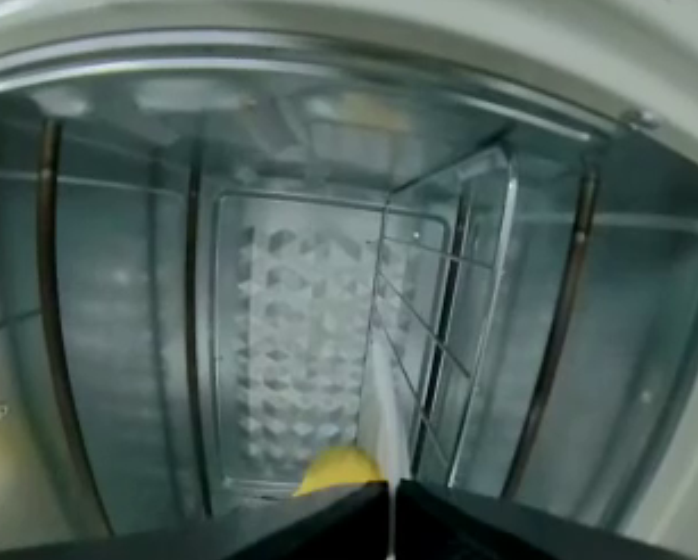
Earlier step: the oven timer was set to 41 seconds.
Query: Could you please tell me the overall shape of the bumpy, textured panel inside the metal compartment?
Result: Rectangular with rounded corners
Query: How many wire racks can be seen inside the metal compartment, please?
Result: There is one wire rack.
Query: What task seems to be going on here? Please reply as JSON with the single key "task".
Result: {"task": "putting something into or taking something out of a small oven"}
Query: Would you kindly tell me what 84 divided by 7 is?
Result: 84 divided by 7 is 12.
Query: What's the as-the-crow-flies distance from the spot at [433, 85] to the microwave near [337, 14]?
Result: 0.04 m
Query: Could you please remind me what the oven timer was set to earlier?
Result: The oven timer was set to 41 seconds.
